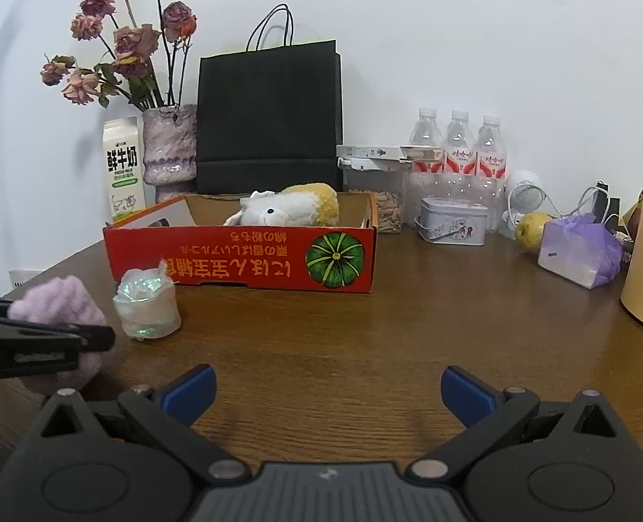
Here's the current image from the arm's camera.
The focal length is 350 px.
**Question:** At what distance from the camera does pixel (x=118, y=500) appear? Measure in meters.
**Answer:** About 0.039 meters from the camera.

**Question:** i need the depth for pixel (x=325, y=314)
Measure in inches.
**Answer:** Approximately 12.5 inches.

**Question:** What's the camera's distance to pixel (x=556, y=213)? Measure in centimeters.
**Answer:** The camera is 57.7 centimeters from pixel (x=556, y=213).

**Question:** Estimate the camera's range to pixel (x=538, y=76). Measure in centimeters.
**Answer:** Somewhere near 52.2 centimeters.

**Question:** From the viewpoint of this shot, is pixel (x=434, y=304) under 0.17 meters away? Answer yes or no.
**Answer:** No.

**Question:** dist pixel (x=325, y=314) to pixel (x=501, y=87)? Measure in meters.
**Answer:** 0.574 meters

